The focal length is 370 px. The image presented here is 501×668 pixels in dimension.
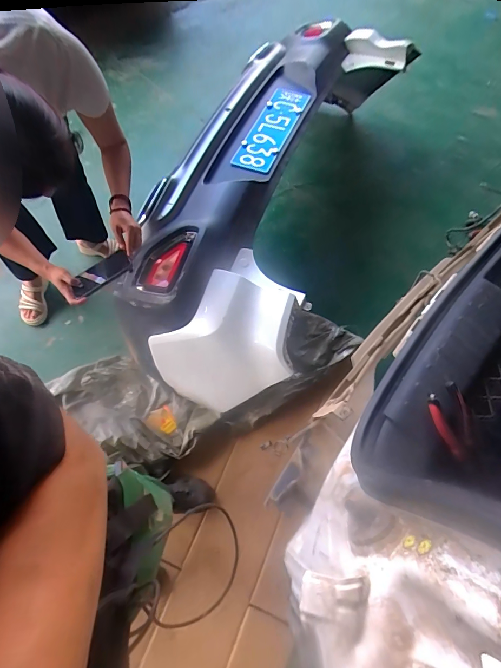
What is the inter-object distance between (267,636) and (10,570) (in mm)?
1222

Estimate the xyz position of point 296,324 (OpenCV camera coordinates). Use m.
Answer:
(0.182, -0.037, 1.444)

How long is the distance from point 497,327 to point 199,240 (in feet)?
2.530

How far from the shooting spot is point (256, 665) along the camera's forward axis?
108.5 centimetres

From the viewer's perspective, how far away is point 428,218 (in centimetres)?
164.2

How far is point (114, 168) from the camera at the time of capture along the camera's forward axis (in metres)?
1.041

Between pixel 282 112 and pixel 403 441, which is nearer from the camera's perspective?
pixel 403 441

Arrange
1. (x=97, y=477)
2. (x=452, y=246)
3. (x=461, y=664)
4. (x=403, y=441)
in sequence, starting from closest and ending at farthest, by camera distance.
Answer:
(x=97, y=477) → (x=461, y=664) → (x=403, y=441) → (x=452, y=246)

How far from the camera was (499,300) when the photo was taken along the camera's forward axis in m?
0.685

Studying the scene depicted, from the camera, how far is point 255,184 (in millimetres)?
1128

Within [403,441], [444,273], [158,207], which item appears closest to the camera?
[403,441]

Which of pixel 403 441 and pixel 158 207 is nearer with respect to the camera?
pixel 403 441

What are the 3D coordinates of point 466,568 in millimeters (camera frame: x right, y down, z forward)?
(177, 192, 301)

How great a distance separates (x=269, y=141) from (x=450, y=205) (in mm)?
932

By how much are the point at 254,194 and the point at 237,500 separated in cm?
98.5

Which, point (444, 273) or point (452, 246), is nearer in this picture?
point (444, 273)

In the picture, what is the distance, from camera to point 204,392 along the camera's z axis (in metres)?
1.173

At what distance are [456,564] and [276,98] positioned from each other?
4.518 feet

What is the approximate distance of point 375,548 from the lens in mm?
391

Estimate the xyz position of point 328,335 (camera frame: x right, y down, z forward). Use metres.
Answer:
(0.299, 0.007, 1.410)

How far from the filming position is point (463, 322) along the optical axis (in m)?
0.680

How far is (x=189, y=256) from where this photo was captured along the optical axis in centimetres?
108.8

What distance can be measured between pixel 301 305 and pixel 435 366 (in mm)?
438
